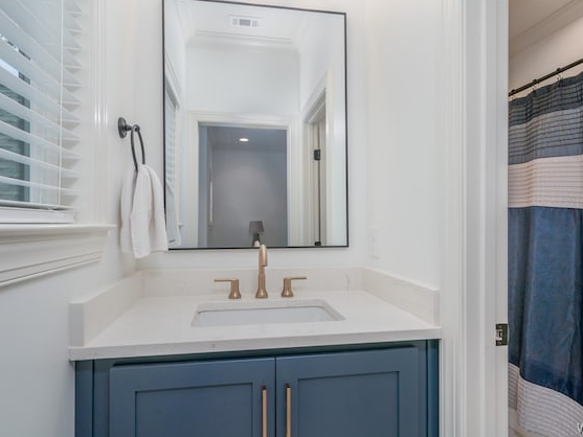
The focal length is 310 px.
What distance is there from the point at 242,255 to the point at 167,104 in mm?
746

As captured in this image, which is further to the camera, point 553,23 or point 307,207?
point 553,23

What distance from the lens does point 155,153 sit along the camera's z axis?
1375 mm

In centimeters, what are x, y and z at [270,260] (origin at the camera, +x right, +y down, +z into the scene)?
(-10, 19, 144)

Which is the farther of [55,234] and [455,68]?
[455,68]

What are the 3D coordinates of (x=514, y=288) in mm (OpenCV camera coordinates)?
(1224, 382, 1732)

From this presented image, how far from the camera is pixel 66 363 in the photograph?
0.77 m

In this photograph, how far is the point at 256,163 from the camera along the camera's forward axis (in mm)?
1449

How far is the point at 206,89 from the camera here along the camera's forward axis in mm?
1422

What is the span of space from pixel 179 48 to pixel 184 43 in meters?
0.04

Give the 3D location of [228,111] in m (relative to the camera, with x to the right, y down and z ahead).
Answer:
(-0.29, -0.49, 1.43)

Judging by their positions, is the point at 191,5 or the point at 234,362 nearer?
the point at 234,362

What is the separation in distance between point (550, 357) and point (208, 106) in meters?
2.05

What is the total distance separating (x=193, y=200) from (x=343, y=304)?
789 millimetres

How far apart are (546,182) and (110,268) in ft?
6.58

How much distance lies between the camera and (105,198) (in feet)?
3.16

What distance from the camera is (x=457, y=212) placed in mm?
871

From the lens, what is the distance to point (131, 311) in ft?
3.69

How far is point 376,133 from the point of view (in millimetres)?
1418

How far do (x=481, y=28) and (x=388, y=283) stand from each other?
0.87 metres

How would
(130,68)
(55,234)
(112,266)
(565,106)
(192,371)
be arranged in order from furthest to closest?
(565,106), (130,68), (112,266), (192,371), (55,234)

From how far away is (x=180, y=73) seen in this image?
4.60 feet

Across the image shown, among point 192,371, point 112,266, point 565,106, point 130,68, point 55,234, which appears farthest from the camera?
point 565,106
